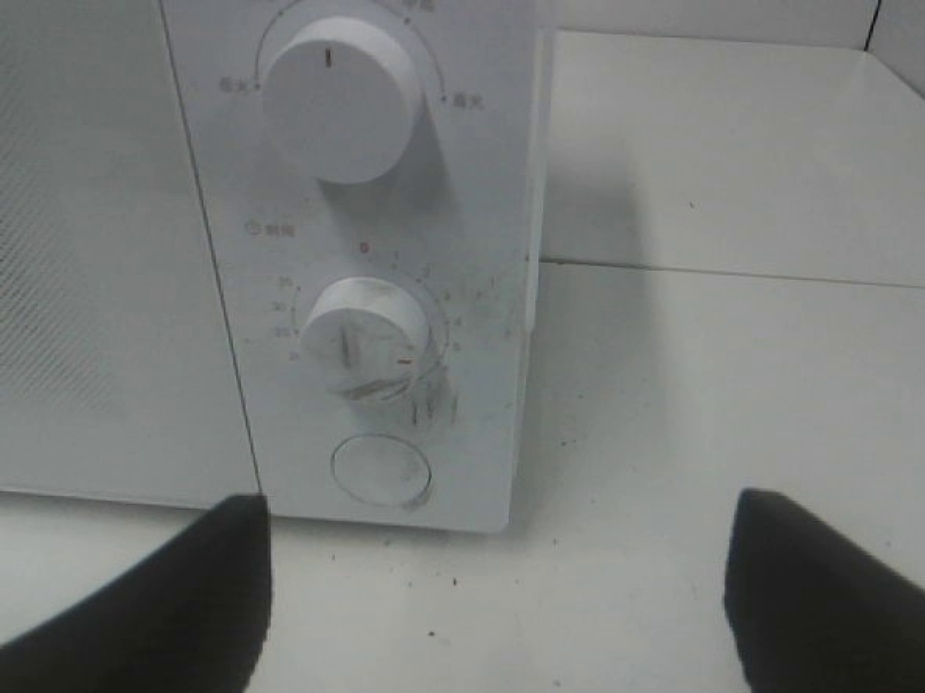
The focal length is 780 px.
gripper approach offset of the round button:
14.6 cm
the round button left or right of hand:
left
